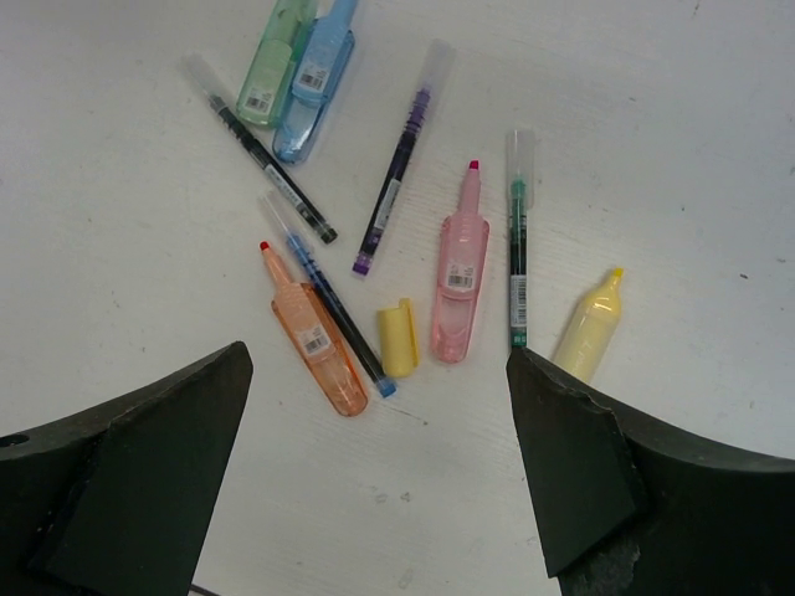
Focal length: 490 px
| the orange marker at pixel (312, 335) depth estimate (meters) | 0.284 |
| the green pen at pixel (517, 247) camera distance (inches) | 10.9 |
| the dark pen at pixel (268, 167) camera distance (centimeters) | 28.8 |
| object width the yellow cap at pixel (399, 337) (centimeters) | 2.1 |
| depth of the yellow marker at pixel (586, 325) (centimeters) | 27.3 |
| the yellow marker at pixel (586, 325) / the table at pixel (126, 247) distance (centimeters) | 28.6 |
